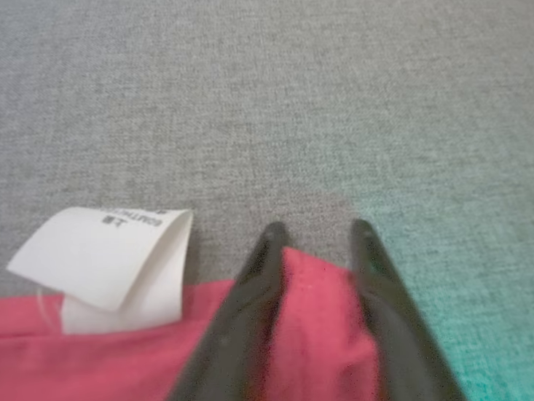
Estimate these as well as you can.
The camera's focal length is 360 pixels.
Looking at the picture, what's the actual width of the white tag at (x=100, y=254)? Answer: 0.040 metres.
